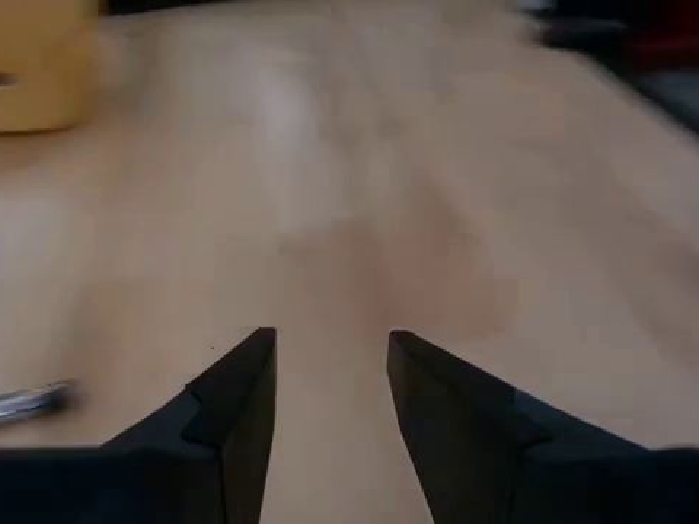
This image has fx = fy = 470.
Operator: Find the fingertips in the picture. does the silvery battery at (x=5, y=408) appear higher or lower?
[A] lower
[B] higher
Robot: A
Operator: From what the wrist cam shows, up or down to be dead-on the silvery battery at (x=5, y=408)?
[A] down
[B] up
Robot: A
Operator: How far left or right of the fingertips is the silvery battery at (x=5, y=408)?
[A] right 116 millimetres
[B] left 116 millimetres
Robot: B
